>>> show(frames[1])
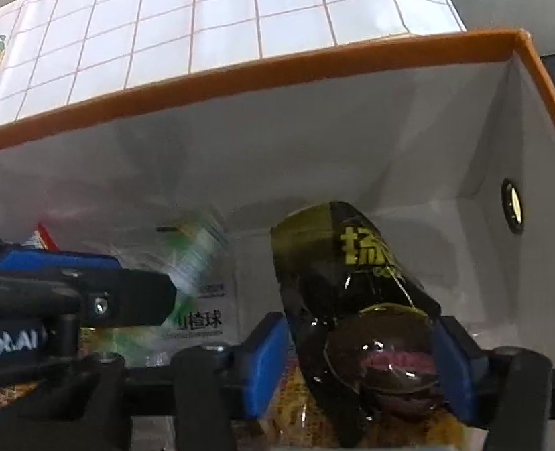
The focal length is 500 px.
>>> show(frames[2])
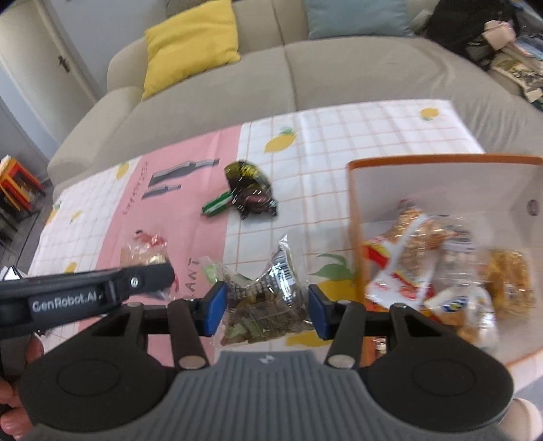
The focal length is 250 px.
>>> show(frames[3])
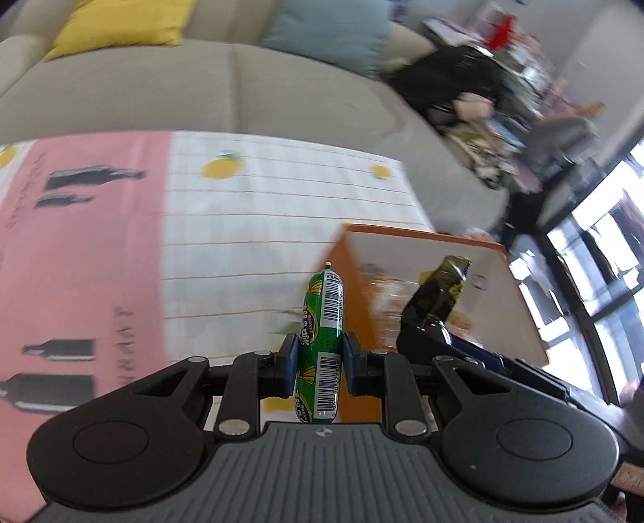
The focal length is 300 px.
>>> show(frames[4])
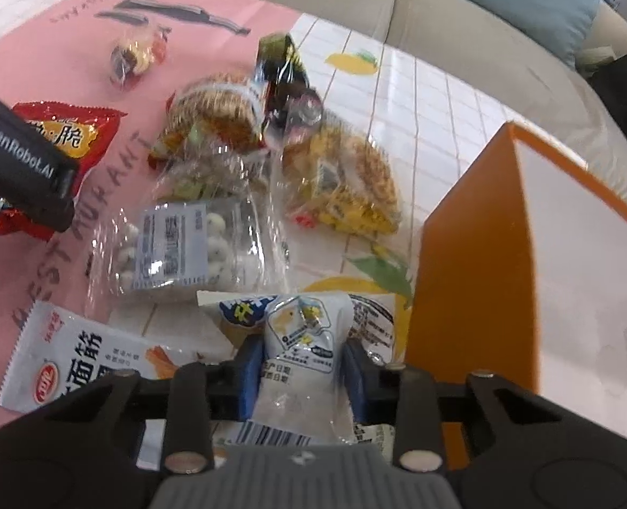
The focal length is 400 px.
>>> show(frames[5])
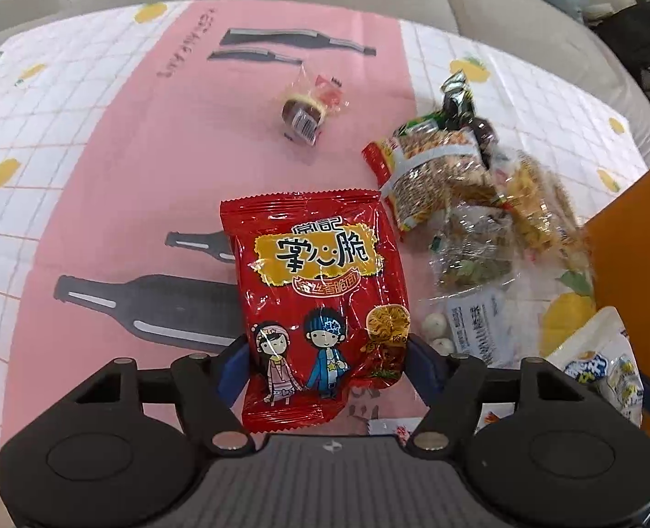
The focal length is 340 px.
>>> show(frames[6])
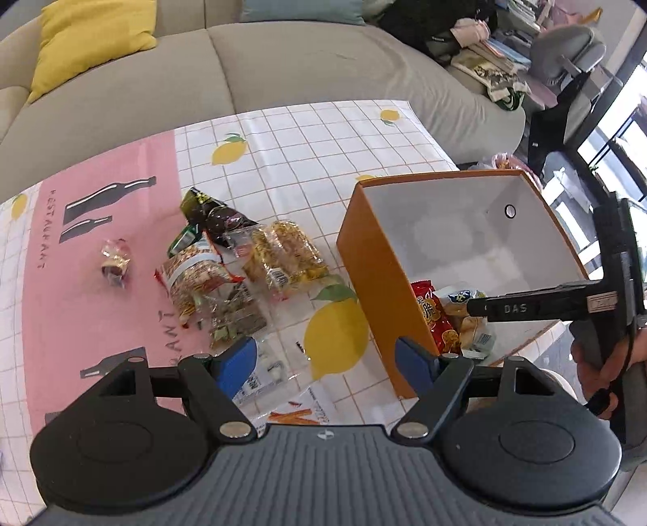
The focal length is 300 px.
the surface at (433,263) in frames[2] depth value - 23.8 centimeters
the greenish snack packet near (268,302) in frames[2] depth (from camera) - 13.1 centimeters
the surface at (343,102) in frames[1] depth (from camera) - 17.2 centimeters
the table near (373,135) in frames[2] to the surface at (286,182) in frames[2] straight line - 19.0 centimeters
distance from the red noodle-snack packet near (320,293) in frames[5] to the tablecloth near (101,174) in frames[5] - 21.0 centimeters
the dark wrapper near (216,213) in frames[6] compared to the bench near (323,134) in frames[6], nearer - the dark wrapper
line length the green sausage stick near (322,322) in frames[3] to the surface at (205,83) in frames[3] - 67.7 centimeters
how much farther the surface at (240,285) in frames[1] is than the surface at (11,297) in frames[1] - 14.8 centimeters
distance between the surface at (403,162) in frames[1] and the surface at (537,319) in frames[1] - 8.7 centimeters
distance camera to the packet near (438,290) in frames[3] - 15.9 centimeters
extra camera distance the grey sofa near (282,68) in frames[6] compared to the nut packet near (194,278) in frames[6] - 29.6 centimeters
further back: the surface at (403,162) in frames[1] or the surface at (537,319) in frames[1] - the surface at (403,162) in frames[1]
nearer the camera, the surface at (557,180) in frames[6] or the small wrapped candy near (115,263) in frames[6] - the small wrapped candy near (115,263) in frames[6]
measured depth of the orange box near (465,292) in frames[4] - 19.8 centimeters
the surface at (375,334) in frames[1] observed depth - 13.3 centimeters
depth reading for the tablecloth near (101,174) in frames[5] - 22.0 centimeters
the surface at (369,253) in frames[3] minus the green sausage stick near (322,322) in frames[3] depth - 21.5 centimeters
